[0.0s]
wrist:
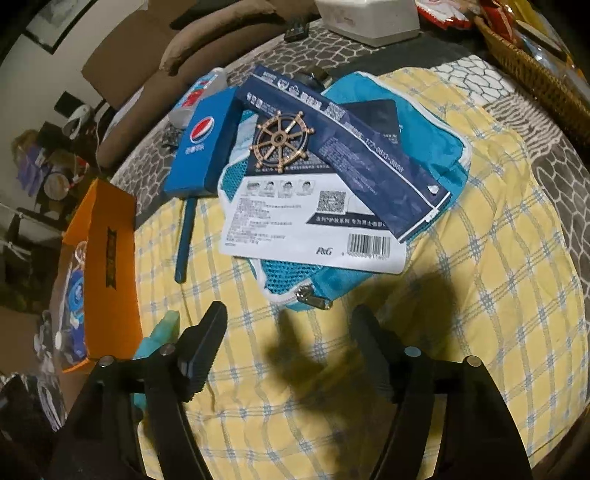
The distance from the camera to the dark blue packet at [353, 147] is 18.0cm.
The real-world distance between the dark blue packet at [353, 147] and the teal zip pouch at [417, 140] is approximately 5.8cm.
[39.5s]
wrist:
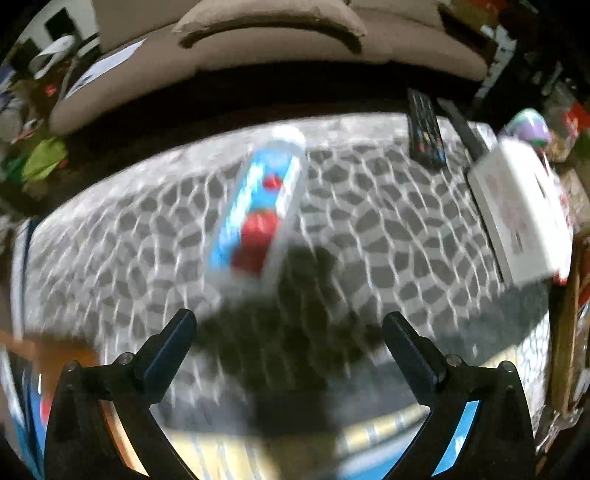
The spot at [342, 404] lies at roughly 17.0cm from the camera.
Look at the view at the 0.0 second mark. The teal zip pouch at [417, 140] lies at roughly 15.8cm from the camera.
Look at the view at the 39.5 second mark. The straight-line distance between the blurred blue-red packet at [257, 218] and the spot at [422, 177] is 21.9cm.
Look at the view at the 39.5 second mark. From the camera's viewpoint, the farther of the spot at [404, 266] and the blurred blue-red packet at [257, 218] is the spot at [404, 266].
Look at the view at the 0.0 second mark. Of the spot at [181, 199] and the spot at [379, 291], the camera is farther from the spot at [181, 199].
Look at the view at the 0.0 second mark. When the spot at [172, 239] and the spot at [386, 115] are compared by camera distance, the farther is the spot at [172, 239].
